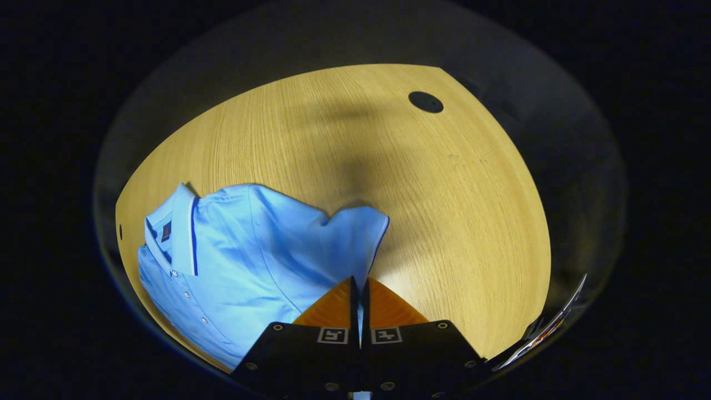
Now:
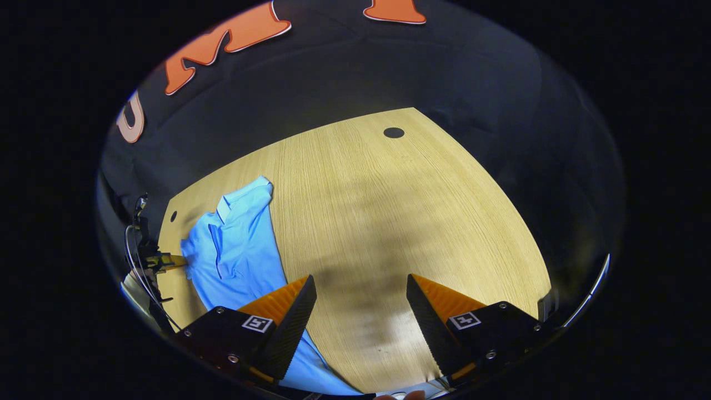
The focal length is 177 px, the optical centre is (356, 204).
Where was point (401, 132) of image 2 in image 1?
[435, 102]
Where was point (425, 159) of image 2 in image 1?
[480, 165]
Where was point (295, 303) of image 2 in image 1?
on the gripper
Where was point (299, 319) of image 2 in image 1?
on the gripper
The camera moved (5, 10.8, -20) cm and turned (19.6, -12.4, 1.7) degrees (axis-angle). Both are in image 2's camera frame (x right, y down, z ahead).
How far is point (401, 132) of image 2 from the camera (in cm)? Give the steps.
In image 1: (435, 102)
Lens distortion: too large to triangulate
Depth: about 43.3 cm
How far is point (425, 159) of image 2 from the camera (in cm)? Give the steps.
In image 1: (480, 165)
Lens distortion: too large to triangulate
Depth: about 36.0 cm
